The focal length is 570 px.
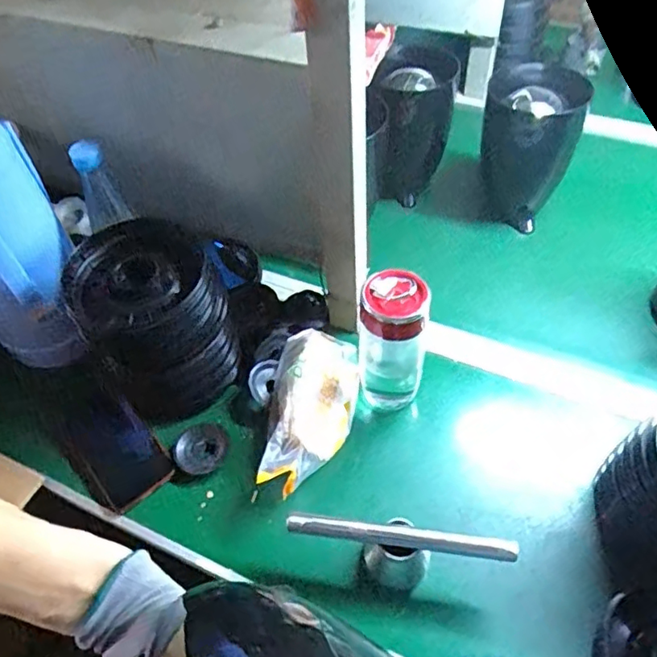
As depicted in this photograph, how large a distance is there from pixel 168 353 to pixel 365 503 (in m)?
0.26

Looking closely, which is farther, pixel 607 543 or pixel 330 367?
pixel 330 367

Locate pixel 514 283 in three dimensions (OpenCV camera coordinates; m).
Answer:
(0.264, -0.064, 0.808)

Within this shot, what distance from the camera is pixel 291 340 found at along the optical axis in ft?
2.16

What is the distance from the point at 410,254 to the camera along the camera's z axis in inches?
31.81

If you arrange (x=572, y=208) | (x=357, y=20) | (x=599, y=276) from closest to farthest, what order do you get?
(x=357, y=20) → (x=599, y=276) → (x=572, y=208)

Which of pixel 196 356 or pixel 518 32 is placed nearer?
pixel 196 356

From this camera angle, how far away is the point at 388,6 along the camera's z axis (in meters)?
0.98

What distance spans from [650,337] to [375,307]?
401 mm

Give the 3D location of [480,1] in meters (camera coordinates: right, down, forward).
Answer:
(0.272, -0.587, 1.022)

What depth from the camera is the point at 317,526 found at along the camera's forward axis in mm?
514

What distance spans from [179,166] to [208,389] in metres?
0.39

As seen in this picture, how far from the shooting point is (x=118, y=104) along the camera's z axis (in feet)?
2.75

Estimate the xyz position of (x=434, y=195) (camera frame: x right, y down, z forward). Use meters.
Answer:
(0.168, -0.211, 0.902)

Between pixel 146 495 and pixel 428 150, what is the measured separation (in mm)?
628

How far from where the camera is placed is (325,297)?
726mm

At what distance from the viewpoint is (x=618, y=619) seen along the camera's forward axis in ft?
1.67

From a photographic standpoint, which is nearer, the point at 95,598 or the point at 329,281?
the point at 95,598

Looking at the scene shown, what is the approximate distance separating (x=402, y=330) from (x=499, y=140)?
1.317ft

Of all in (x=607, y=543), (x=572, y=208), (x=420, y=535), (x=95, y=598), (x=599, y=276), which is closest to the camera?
(x=95, y=598)

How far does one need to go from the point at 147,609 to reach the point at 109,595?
0.03 meters

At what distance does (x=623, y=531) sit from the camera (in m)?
0.56

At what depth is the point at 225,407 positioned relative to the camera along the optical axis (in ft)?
2.21
